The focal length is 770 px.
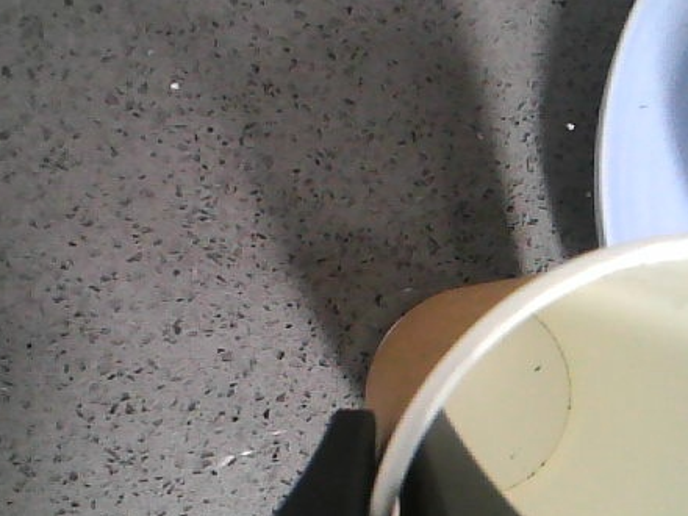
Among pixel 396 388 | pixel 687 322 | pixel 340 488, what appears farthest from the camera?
pixel 396 388

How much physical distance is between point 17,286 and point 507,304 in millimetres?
162

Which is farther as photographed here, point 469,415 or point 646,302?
point 469,415

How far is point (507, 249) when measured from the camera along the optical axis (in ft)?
0.774

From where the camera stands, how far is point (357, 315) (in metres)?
0.228

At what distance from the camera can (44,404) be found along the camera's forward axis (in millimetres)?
214

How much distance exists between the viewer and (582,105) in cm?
24.1

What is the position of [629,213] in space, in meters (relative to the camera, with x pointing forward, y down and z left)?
(0.226, -0.013, -0.085)

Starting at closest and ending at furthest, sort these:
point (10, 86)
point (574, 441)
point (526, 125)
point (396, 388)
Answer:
point (396, 388), point (574, 441), point (10, 86), point (526, 125)

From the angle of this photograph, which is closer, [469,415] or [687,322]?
[687,322]

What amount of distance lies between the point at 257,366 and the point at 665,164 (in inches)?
5.43

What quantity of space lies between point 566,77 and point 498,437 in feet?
0.375

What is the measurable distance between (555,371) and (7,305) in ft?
0.489

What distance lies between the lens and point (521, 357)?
20.9 centimetres

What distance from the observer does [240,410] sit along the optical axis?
0.728 feet

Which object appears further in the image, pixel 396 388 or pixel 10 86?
pixel 10 86

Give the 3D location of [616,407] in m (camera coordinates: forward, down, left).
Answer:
(0.179, 0.035, -0.064)

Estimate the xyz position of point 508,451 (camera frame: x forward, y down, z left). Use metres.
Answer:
(0.206, 0.052, -0.044)

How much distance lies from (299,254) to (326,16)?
71 millimetres

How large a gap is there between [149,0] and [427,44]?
0.081 meters

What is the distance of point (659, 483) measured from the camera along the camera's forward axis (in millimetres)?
158

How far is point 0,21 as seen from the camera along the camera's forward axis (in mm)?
216

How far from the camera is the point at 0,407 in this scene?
0.212 metres
